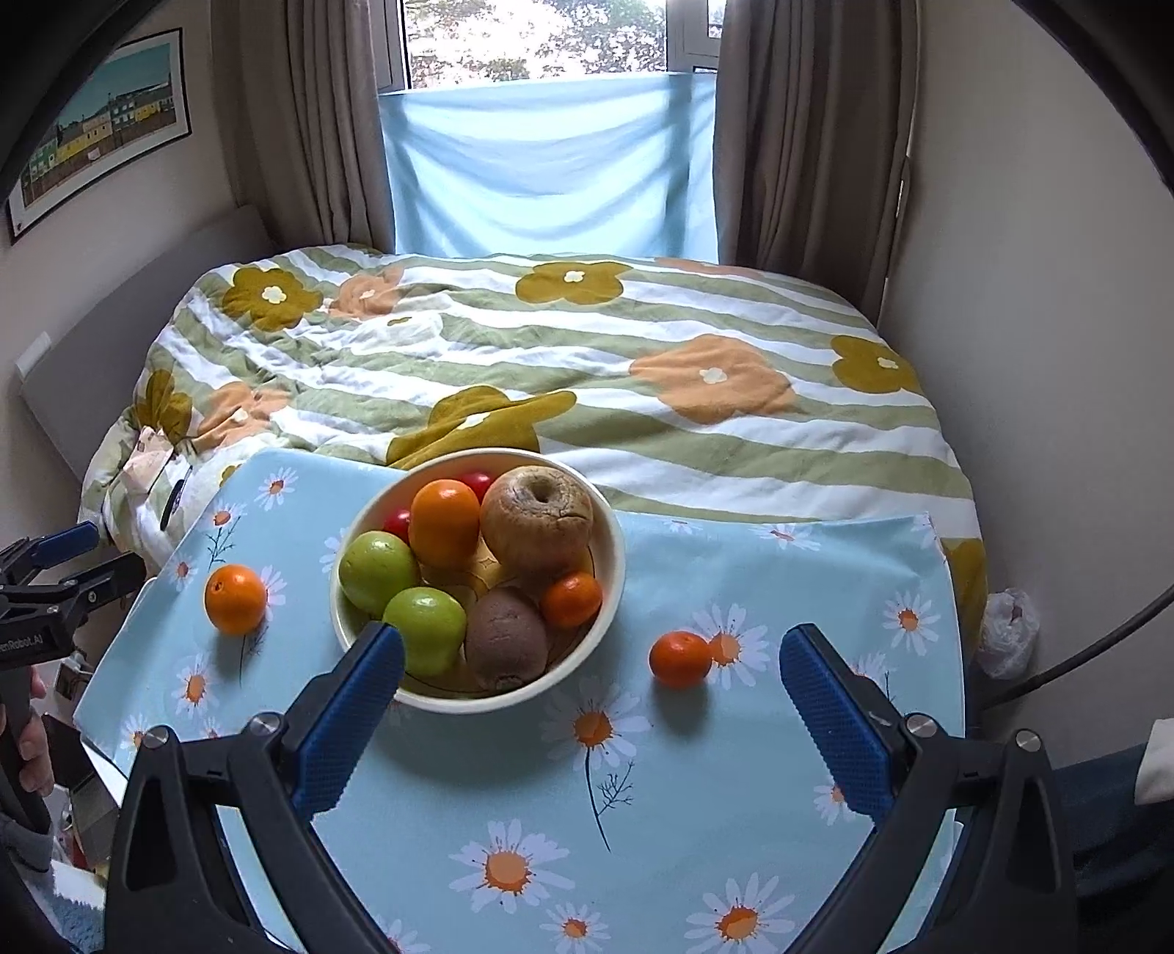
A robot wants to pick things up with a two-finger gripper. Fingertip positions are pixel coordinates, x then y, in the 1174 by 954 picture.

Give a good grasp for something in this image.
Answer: [[634, 648], [721, 683]]

